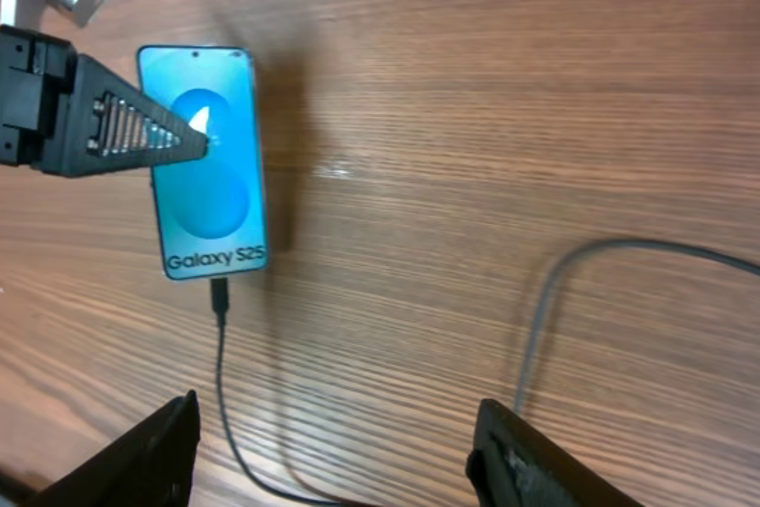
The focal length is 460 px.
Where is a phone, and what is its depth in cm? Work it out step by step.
Position in the image: (194, 78)
Opposite edges: (193, 47), (220, 275)
Apparent span = √((220 - 193)² + (275 - 47)²) = 230 px
Actual span ≈ 14.2 cm
Depth = focal length × actual span / apparent span = 460 × 14.2 / 230 = 28.4 cm
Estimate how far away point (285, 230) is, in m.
0.33
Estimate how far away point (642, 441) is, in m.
0.24
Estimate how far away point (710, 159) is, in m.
0.23
